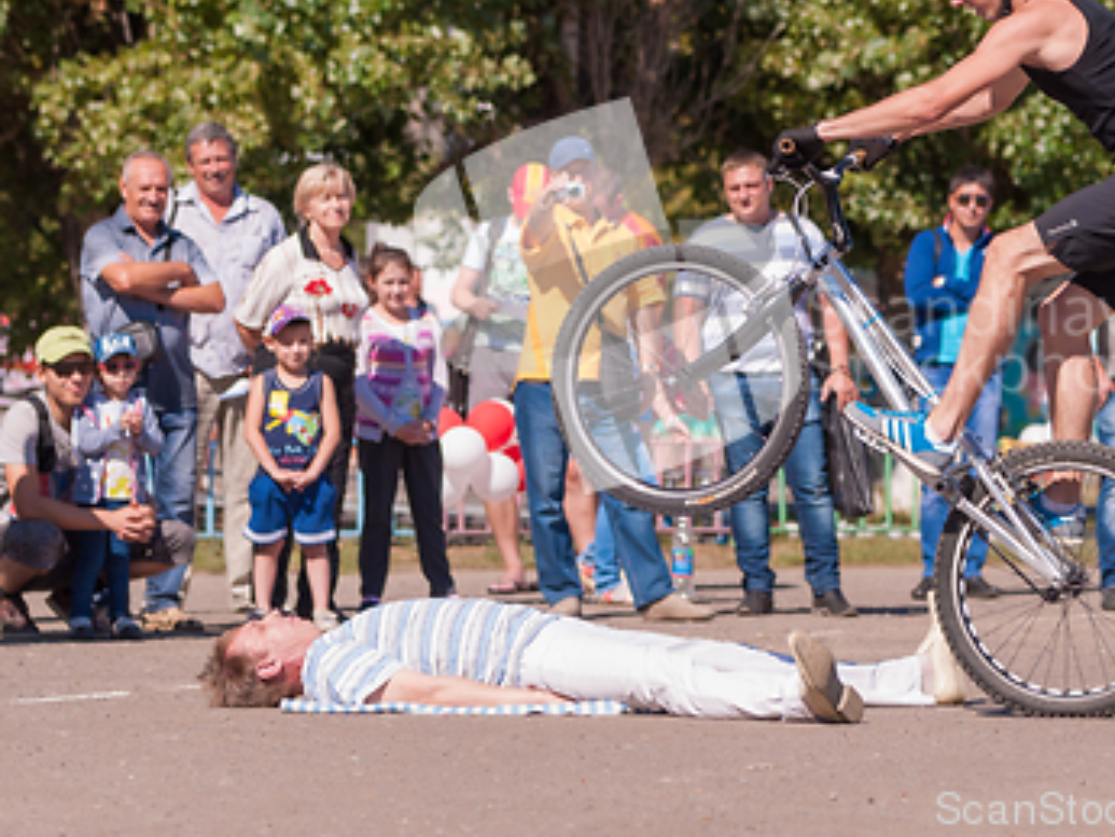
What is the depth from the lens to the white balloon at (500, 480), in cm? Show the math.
Edges: (497, 451), (497, 502)
Physical size across the line of sight: about 29.5 cm
Apparent size = 502 - 451 = 51 px
Focal length: about 4120 px
Depth = focal length * physical size / apparent size = 4120 * 29.5 / 51 = 2383.1 cm
